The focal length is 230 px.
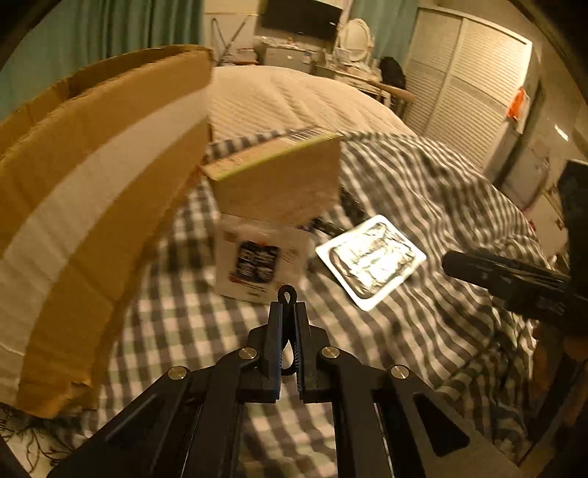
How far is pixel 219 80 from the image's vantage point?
0.943ft

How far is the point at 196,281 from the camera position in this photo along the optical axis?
0.533ft

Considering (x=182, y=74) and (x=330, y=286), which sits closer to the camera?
(x=182, y=74)

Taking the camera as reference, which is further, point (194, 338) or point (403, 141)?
point (403, 141)

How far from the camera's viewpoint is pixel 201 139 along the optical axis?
181 mm

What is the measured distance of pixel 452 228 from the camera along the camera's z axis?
0.848 ft

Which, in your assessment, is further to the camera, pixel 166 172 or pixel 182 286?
pixel 182 286

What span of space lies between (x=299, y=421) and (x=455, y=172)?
355 millimetres

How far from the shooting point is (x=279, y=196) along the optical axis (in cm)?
15.9

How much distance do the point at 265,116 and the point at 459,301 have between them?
341mm

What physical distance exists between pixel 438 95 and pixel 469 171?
2.349m

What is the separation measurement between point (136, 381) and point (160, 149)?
0.508ft

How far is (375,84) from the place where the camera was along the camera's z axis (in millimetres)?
1247

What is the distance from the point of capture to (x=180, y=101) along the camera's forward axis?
12.2 centimetres

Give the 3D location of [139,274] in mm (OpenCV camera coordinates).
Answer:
(-110, 17, 145)

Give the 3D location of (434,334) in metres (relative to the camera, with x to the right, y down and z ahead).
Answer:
(0.136, 0.076, 0.164)

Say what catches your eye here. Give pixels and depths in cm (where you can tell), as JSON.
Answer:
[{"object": "big cardboard box", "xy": [92, 191]}, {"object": "foil blister pack", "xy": [371, 259], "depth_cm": 19.1}, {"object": "white sachet", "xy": [262, 263], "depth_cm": 15.2}, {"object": "checked blanket", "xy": [423, 191], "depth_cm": 26.4}, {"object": "tan box", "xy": [283, 184], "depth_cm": 15.4}, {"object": "black ring", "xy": [287, 294]}]

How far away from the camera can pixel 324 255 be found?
0.642 feet
